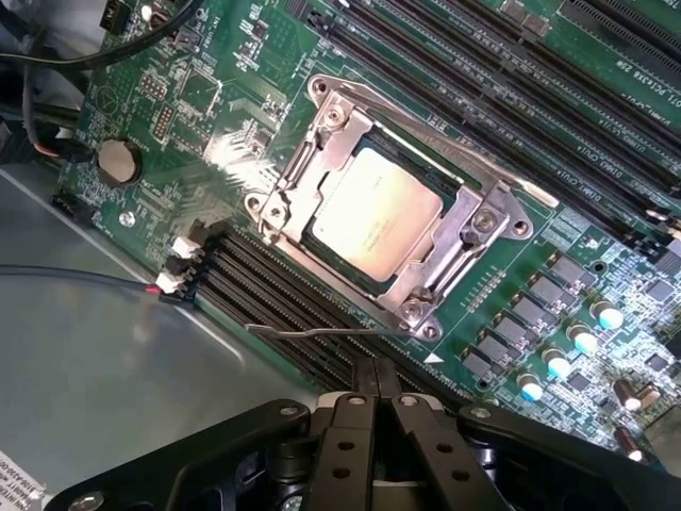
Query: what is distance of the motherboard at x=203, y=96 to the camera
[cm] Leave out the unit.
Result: 17.8
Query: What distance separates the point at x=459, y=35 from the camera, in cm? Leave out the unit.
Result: 14.4
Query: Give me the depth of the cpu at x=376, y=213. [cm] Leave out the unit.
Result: 16.3
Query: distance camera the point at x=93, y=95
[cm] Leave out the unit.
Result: 19.1
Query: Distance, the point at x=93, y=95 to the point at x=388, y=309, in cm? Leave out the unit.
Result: 16.6
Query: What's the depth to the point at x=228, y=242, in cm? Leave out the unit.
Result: 18.8
